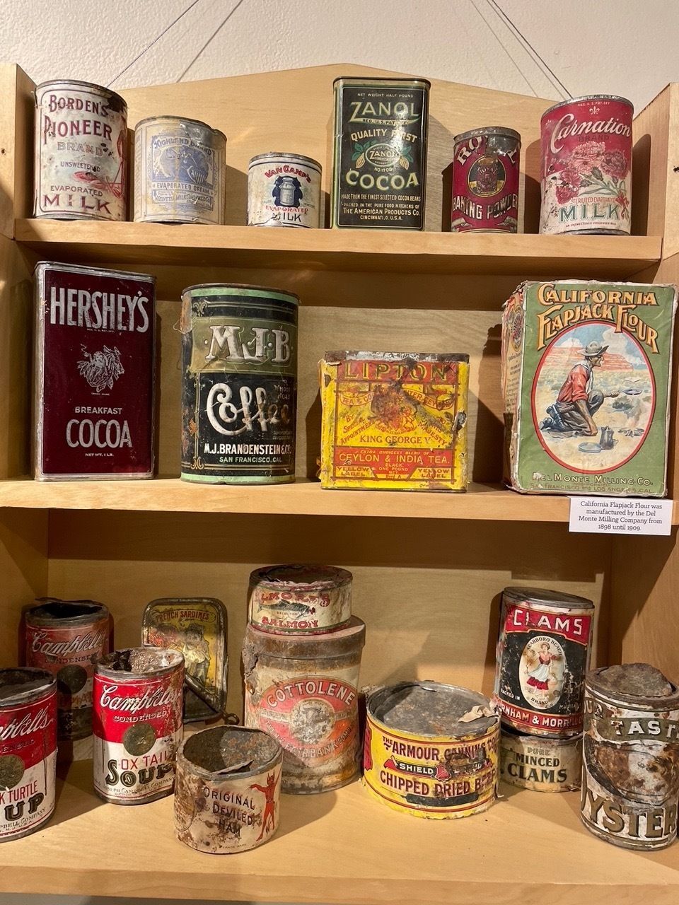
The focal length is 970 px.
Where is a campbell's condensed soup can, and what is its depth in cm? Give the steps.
Position in the image: (136, 723)
Endpoints: (129, 803), (144, 647)
Span in pixels = sqrt((144 - 129)**2 + (803 - 647)**2) = 157 px
True span ~ 11.3 cm
Depth = focal length * true span / span in pixels = 970 * 11.3 / 157 = 69.8 cm
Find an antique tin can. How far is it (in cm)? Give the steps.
Position in the image: (94, 373)
Endpoints: (93, 268), (94, 480)
Span in pixels = sqrt((94 - 93)**2 + (480 - 268)**2) = 212 px
True span ~ 15.8 cm
Depth = focal length * true span / span in pixels = 970 * 15.8 / 212 = 72.3 cm
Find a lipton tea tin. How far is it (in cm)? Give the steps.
Position in the image: (393, 421)
Endpoints: (324, 408), (465, 433)
Span in pixels = sqrt((465 - 324)**2 + (433 - 408)**2) = 143 px
True span ~ 10.4 cm
Depth = focal length * true span / span in pixels = 970 * 10.4 / 143 = 70.5 cm
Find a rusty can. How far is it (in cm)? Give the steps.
Position in the image: (308, 701)
Endpoints: (295, 636), (324, 790)
Span in pixels = sqrt((324 - 295)**2 + (790 - 636)**2) = 157 px
True span ~ 11.6 cm
Depth = focal length * true span / span in pixels = 970 * 11.6 / 157 = 71.7 cm
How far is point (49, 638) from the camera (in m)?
0.743
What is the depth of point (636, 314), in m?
0.695
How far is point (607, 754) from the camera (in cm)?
66.4
